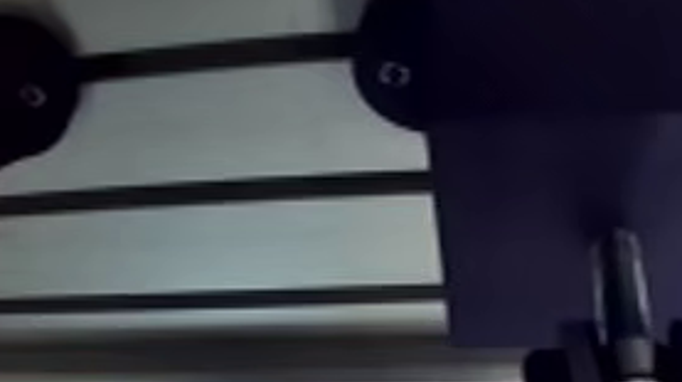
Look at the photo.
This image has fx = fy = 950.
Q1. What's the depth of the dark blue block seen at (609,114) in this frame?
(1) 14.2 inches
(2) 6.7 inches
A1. 2

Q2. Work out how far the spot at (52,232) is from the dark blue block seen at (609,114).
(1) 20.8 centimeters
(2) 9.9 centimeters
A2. 1

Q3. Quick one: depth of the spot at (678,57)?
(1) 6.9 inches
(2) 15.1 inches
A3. 1

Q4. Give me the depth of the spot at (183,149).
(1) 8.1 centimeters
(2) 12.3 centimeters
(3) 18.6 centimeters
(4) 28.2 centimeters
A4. 4

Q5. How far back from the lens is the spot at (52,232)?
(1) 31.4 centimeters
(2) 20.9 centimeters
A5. 1

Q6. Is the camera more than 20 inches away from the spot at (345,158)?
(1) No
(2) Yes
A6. 1

